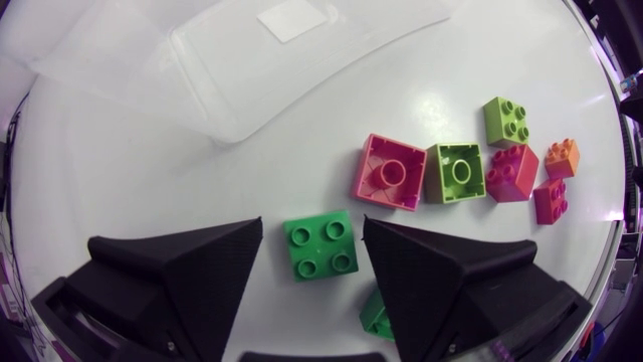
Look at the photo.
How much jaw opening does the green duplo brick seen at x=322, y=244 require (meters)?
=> Around 0.032 m, I'd say.
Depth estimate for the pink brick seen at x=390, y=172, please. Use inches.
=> 4.4 in or so.
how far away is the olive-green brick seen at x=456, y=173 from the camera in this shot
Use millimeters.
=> The camera is 111 mm from the olive-green brick seen at x=456, y=173.
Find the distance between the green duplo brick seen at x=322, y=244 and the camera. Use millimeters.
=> That's 103 mm.
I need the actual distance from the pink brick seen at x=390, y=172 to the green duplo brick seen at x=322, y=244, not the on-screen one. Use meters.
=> It comes to 0.049 m.
